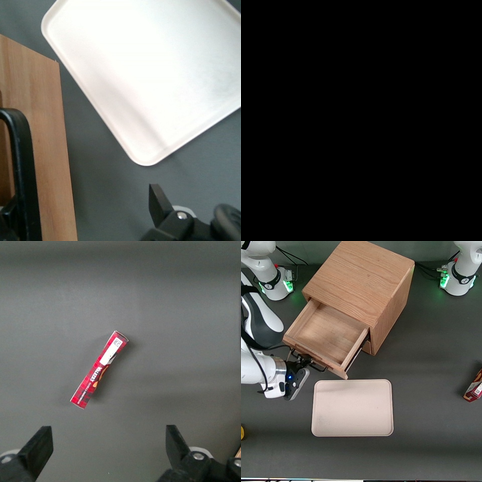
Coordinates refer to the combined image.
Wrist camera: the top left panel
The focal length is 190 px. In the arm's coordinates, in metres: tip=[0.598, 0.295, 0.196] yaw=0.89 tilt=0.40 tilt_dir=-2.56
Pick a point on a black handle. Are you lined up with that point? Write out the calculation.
Black handle: at (22, 166)
Going straight down, the gripper lands at: (141, 148)
Offset right in the picture ~ -0.023 m
Offset up in the picture ~ 0.027 m, after correcting for the viewing angle (in raw pixels, the point is below the landing spot)
Picture right, in the arm's axes = (cos(yaw), sin(yaw)) = (cos(0.89), sin(0.89)) = (0.629, 0.777)
Picture up, in the arm's axes = (-sin(yaw), cos(yaw)) = (-0.777, 0.629)
Move = offset right * picture right + offset up * picture up = -0.023 * (0.629, 0.777) + 0.027 * (-0.777, 0.629) = (-0.035, -0.001) m
New position = tip + move = (0.598, 0.295) + (-0.035, -0.001) = (0.563, 0.294) m
Distance to move = sqrt((-0.035)**2 + (-0.001)**2) = 0.035 m
Lined up (within 0.02 m)? 0.035 >= 0.02, so no
